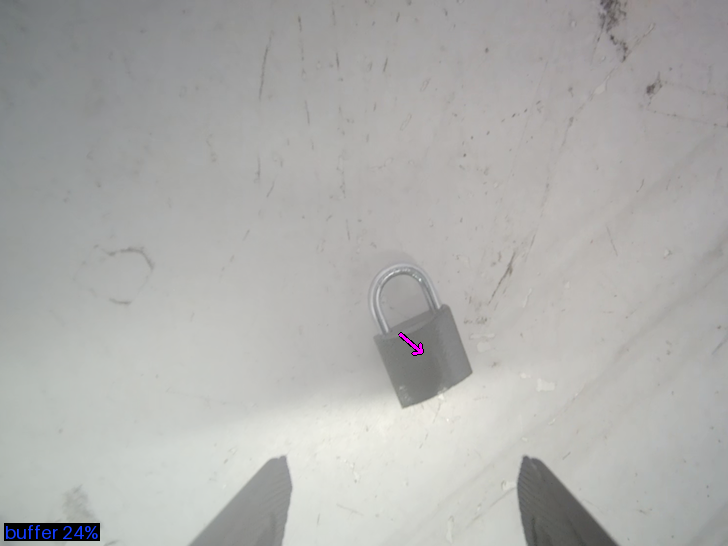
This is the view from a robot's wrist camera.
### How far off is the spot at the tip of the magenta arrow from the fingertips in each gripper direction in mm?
Right: 7 mm, up: 11 mm, forward: 42 mm

